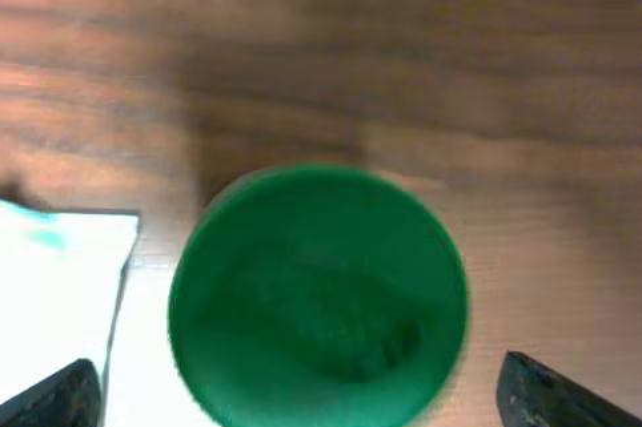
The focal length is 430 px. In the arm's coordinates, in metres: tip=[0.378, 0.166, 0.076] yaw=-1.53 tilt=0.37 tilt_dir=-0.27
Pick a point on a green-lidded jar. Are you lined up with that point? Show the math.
Green-lidded jar: pixel (317, 305)
Where the gripper would land: (291, 396)
Error right in the image ≈ 0.006 m
Error up in the image ≈ 0.021 m
Image right, in the arm's axes = (cos(yaw), sin(yaw)) = (cos(-1.53), sin(-1.53)) = (0.041, -0.999)
Image up, in the arm's axes = (-sin(yaw), cos(yaw)) = (0.999, 0.041)
Move = error right × image right + error up × image up = 0.006 × (0.041, -0.999) + 0.021 × (0.999, 0.041) = (0.021, -0.005) m
New position = tip + move = (0.378, 0.166) + (0.021, -0.005) = (0.399, 0.161) m
Distance to move = √(0.021² + (-0.005)²) = 0.022 m
Lined up (within 0.02 m)? 0.022 ≥ 0.02, so no
